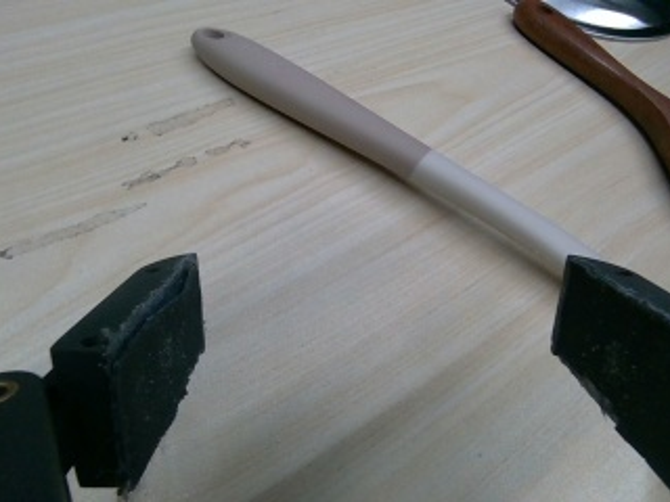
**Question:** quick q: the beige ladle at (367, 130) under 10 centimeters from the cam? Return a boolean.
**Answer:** false

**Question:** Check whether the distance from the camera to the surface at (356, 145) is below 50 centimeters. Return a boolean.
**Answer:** true

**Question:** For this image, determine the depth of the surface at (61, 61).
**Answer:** 20.6 centimeters

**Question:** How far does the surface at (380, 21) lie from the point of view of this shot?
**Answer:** 25.5 centimeters

